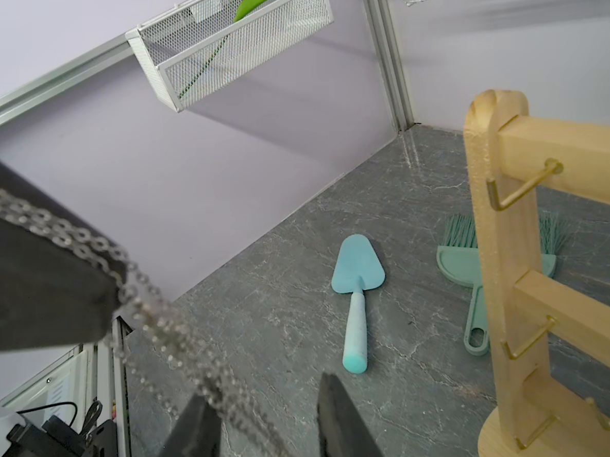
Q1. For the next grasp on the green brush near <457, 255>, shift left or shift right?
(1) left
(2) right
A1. (2) right

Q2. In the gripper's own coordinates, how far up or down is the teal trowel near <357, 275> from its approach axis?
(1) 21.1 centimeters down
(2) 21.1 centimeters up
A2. (1) 21.1 centimeters down

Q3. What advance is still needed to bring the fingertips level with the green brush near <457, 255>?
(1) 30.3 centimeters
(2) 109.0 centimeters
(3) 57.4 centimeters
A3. (1) 30.3 centimeters

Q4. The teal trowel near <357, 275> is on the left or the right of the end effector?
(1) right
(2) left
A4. (1) right

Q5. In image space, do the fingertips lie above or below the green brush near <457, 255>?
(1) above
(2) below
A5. (2) below

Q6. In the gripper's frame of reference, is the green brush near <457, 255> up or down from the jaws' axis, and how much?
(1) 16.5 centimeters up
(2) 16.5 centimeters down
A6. (2) 16.5 centimeters down

